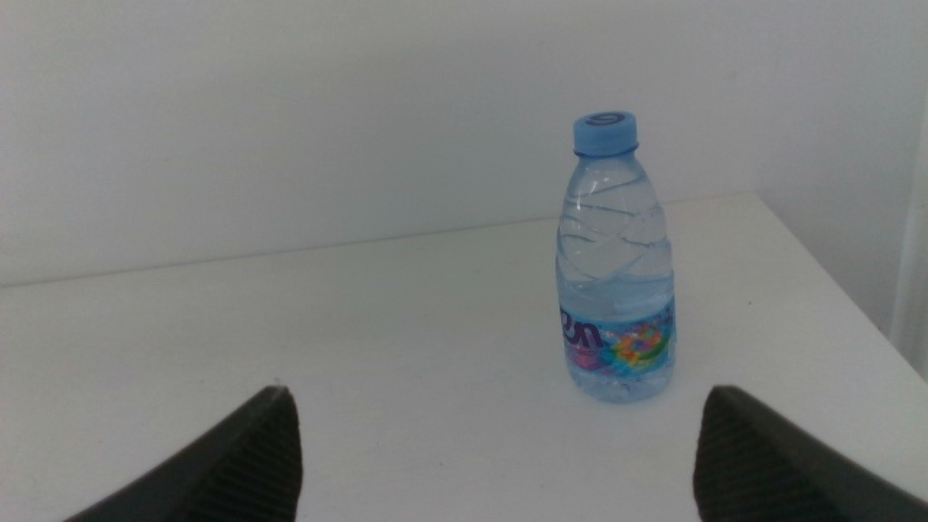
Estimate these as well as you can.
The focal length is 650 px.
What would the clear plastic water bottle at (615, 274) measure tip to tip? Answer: 161 millimeters
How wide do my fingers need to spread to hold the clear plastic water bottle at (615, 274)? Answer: 58 millimeters
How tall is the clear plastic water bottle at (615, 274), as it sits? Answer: 163 millimeters
